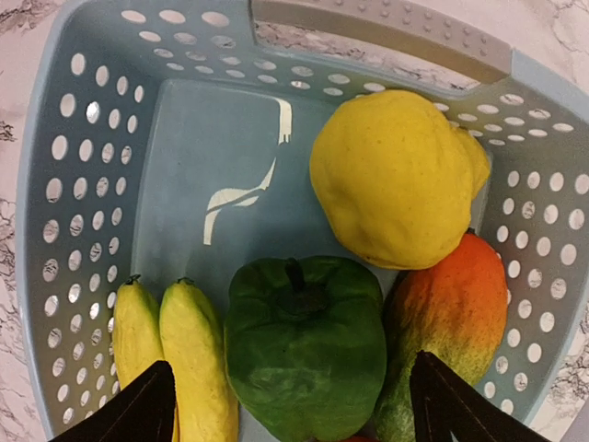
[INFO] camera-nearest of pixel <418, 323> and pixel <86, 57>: pixel <86, 57>
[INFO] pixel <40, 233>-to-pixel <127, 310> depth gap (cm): 4.0
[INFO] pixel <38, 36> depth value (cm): 14.6
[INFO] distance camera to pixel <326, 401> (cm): 10.4
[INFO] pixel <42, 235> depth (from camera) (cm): 8.7
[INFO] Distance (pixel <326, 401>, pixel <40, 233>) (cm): 11.8
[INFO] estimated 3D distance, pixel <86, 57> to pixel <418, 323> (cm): 16.8
